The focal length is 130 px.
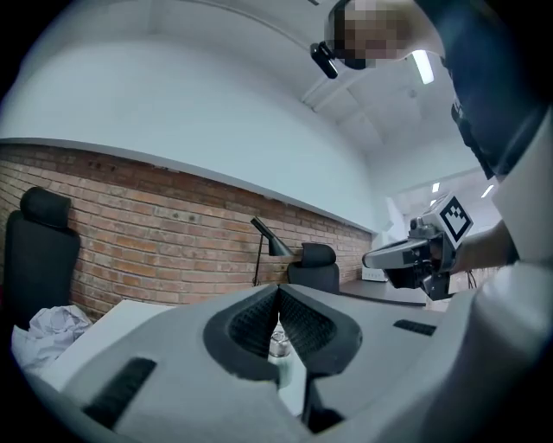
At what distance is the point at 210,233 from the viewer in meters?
0.648

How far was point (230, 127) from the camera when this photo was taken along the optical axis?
67.1cm

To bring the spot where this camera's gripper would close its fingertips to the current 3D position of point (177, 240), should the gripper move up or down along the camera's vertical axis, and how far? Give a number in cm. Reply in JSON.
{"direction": "down", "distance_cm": 5.0}

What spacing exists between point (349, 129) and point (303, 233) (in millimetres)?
2152

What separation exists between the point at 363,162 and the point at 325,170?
5.312ft

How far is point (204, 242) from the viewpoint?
0.621 metres

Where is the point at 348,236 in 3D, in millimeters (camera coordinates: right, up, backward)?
(885, -205, -1472)

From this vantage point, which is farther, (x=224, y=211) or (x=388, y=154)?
(x=388, y=154)

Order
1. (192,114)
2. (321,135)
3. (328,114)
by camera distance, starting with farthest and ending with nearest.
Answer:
(328,114) → (321,135) → (192,114)

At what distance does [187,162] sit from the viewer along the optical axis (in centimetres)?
51.2

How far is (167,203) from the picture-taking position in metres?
0.543

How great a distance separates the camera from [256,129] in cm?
78.4

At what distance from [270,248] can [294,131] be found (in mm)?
1014

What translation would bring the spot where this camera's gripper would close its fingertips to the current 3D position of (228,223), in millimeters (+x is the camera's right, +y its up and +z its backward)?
(-282, 32, -605)

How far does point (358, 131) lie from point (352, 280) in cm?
243.4

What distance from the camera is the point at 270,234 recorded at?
2.307 feet

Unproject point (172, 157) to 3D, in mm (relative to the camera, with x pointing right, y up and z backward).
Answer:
(-483, 292, -471)

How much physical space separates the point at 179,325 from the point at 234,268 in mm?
706

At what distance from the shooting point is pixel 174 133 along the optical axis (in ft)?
1.577

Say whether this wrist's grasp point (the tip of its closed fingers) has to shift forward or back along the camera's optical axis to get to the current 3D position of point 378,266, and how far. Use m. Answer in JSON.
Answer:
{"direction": "forward", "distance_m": 0.060}

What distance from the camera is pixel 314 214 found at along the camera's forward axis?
3.789ft

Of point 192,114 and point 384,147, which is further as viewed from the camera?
point 384,147

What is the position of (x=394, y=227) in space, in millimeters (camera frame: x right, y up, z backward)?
(3257, -222, -2865)

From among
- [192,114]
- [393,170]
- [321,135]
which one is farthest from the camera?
[393,170]

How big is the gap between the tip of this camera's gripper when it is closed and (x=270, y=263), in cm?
74.4

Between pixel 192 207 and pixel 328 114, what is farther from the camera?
pixel 328 114

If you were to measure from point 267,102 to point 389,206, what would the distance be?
2.395 meters
